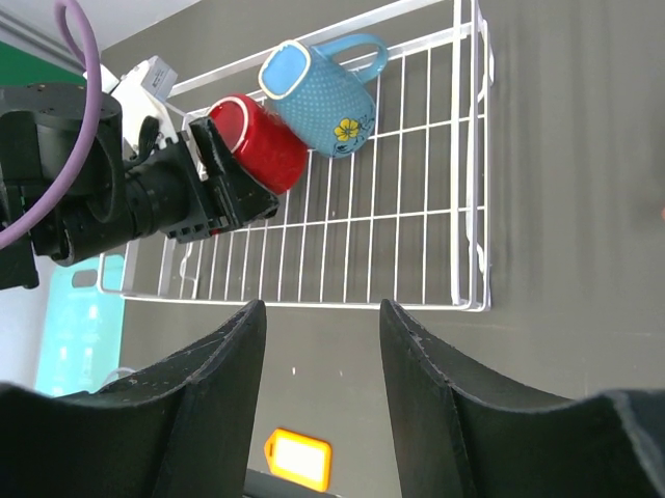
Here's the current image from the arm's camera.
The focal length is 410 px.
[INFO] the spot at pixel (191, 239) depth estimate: 37.8 centimeters
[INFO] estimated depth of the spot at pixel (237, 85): 59.9 centimeters
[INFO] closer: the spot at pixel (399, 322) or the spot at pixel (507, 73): the spot at pixel (399, 322)
